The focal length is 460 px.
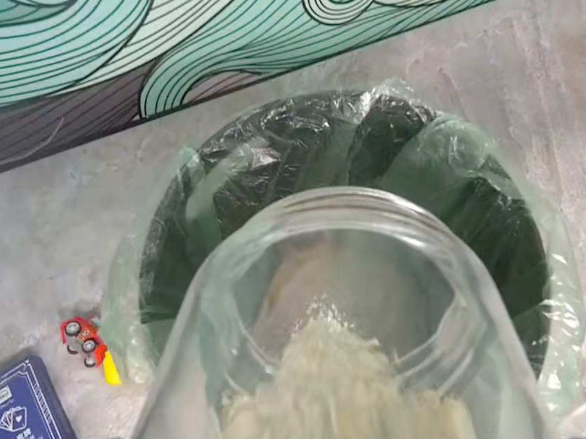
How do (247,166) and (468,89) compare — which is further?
(468,89)

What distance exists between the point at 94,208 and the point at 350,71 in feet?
1.10

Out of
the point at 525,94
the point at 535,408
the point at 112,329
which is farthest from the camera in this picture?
the point at 525,94

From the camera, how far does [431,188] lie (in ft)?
0.89

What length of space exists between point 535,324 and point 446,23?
1.642 feet

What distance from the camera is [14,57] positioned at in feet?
1.60

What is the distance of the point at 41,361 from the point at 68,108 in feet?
0.85

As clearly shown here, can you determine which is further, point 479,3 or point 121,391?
point 479,3

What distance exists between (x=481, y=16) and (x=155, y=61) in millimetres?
433

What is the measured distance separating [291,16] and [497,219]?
1.298 ft

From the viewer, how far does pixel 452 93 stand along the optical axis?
56.0 centimetres

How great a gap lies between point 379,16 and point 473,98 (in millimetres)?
159

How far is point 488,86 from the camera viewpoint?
0.56 metres

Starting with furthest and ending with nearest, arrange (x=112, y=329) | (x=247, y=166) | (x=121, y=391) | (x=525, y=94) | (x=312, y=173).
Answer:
(x=525, y=94), (x=121, y=391), (x=312, y=173), (x=247, y=166), (x=112, y=329)

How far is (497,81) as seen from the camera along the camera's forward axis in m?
0.56

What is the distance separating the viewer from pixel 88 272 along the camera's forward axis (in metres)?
0.50

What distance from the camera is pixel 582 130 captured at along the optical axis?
526 mm

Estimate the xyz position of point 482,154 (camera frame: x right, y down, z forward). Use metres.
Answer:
(0.102, -0.033, 0.238)

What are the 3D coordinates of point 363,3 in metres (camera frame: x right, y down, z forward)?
(0.089, -0.254, 0.563)

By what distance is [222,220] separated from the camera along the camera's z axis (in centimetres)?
27.9

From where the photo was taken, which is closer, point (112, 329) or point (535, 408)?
point (535, 408)

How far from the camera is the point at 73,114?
562 millimetres

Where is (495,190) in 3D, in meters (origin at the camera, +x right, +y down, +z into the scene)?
(0.108, -0.015, 0.238)
